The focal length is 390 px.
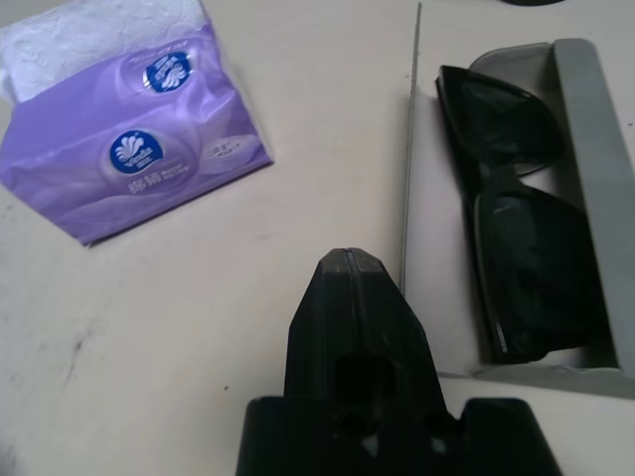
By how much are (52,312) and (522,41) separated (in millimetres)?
296

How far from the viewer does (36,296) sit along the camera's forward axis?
212 millimetres

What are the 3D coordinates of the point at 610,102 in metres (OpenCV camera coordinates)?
(0.114, -0.052, 0.150)

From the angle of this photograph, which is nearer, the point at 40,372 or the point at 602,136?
the point at 602,136

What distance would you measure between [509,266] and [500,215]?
0.066 feet

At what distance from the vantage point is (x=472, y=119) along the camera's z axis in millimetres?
168

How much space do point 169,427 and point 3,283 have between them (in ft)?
0.49

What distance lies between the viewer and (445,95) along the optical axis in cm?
17.6

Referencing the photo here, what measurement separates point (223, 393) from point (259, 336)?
26 mm

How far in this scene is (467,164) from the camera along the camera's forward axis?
0.527ft

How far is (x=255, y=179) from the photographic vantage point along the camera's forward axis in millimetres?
216

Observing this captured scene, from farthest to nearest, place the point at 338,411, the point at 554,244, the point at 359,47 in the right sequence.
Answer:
the point at 359,47
the point at 554,244
the point at 338,411

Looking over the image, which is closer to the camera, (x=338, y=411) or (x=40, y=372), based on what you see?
(x=338, y=411)

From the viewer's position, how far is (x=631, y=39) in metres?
0.20

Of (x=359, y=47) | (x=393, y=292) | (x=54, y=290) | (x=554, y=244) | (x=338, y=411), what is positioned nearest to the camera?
(x=338, y=411)

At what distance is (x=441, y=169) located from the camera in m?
0.18

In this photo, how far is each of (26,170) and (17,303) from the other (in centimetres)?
8.4

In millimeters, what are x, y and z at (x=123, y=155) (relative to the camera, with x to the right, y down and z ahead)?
(-90, -38, 181)

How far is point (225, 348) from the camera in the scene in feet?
0.54

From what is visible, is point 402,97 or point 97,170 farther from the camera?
point 402,97

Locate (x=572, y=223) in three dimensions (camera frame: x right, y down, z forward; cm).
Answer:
(9.1, -0.5, 13.8)

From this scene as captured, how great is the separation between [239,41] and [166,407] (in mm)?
264

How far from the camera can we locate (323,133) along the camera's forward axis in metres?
0.22
